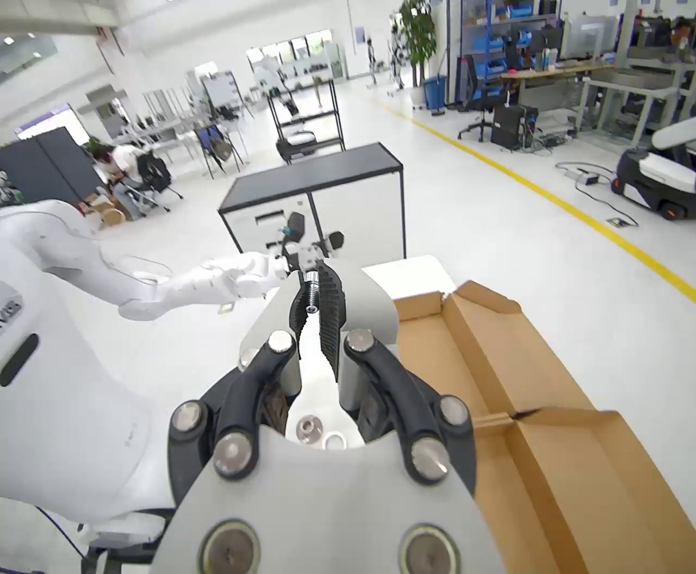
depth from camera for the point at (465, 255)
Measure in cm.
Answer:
184.9
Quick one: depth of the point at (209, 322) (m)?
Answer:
1.827
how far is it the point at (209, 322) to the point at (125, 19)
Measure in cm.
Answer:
671.7
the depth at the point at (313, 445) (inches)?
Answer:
20.6
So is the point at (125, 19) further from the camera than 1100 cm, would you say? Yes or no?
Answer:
No.
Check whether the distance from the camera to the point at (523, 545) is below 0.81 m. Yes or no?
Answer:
Yes.
